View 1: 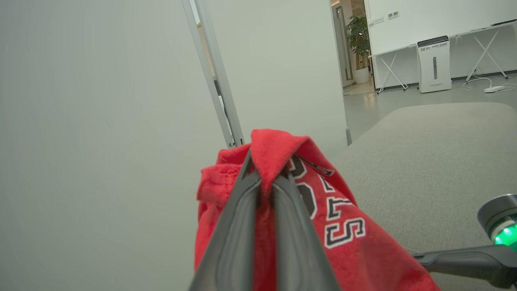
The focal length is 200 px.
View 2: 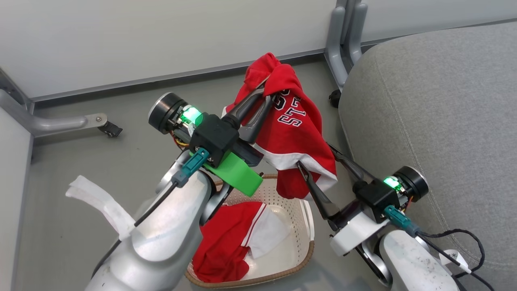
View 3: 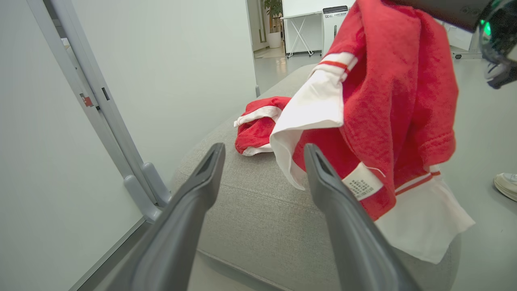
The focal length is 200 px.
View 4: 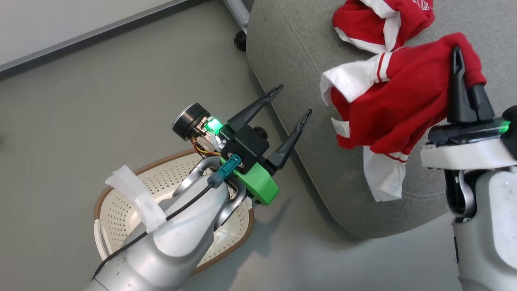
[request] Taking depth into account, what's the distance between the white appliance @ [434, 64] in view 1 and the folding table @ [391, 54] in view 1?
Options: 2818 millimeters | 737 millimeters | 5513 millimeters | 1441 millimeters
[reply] 737 millimeters
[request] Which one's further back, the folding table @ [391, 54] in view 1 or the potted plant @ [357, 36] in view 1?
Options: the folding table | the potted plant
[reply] the potted plant
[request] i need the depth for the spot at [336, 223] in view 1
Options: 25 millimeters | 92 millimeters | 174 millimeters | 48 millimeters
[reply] 92 millimeters
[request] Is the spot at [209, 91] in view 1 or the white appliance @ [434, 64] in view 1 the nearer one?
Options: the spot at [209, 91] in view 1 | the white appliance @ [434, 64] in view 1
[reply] the spot at [209, 91] in view 1
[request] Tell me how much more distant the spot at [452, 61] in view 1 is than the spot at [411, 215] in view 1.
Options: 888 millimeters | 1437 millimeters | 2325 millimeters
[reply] 2325 millimeters
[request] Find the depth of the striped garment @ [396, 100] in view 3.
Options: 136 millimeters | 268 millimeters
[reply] 136 millimeters
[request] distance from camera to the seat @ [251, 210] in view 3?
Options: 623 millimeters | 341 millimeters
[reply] 341 millimeters
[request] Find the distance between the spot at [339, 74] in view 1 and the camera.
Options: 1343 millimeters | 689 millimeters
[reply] 1343 millimeters
